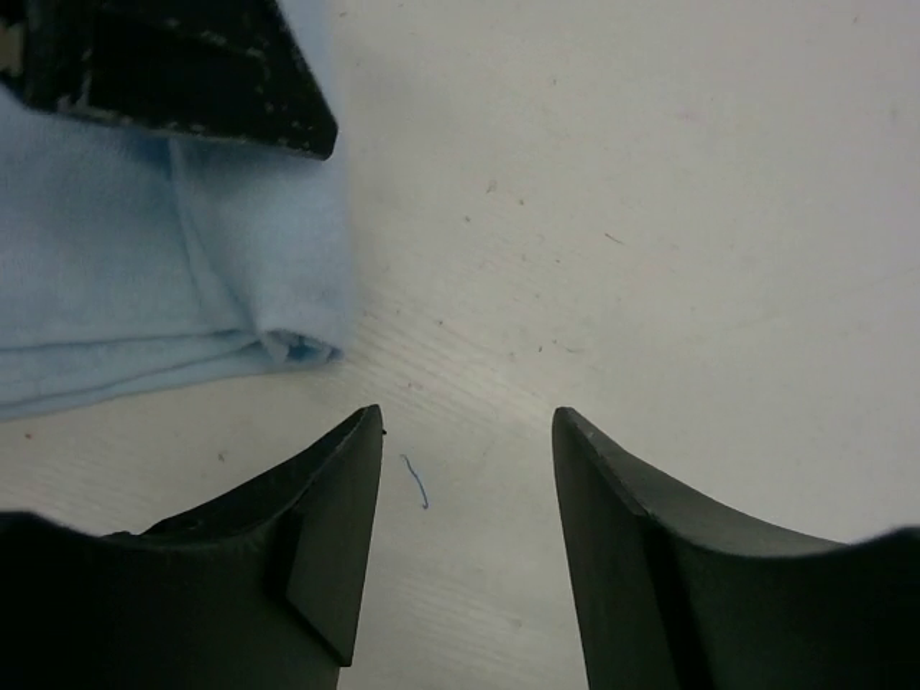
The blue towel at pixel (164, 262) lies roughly 0.15 metres from the fingertips.
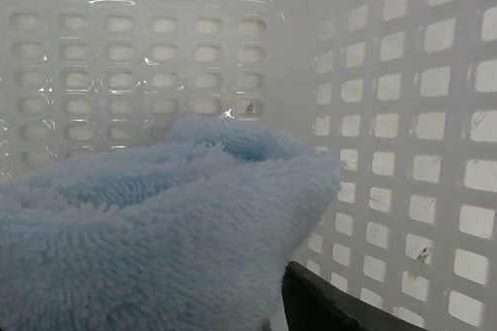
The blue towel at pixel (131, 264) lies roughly 0.08 metres from the fingertips.
